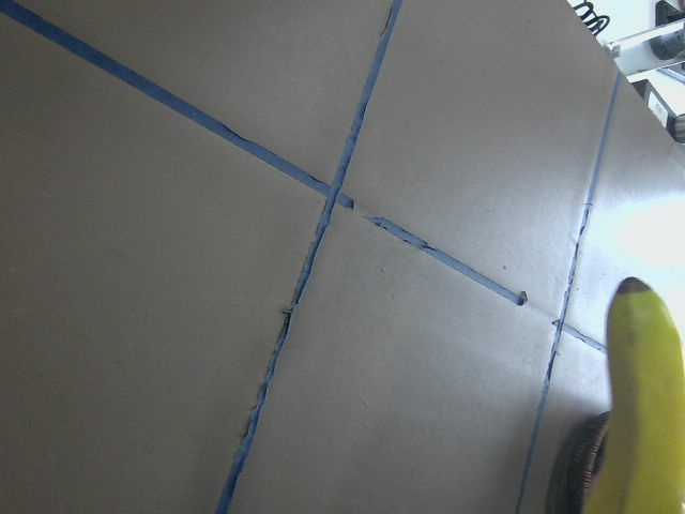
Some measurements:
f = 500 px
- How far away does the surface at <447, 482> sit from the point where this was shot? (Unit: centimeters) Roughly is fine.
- Around 53 centimeters.
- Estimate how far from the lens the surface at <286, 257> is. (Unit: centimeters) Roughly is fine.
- The camera is 41 centimeters from the surface at <286, 257>.
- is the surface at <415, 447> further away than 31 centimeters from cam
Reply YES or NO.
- YES.
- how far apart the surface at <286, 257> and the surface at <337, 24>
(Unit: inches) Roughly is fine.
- My estimate is 8 inches.
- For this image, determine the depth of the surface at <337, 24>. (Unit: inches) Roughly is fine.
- 17 inches.
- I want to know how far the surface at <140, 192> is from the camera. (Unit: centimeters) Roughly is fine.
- Depth: 34 centimeters.
